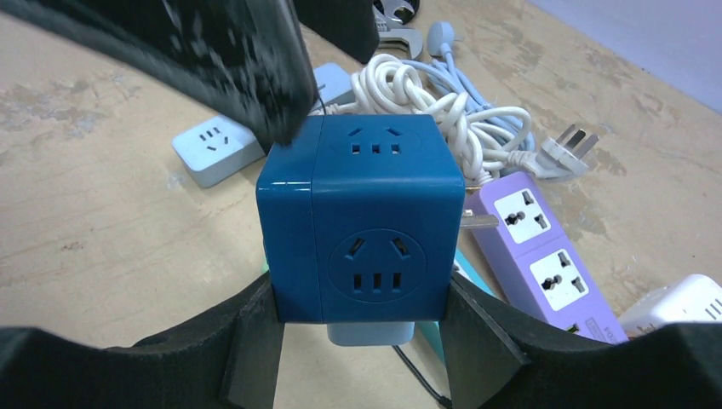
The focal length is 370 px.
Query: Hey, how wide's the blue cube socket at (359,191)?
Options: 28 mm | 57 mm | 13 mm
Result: 57 mm
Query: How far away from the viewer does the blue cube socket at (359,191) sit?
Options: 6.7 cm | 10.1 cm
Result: 10.1 cm
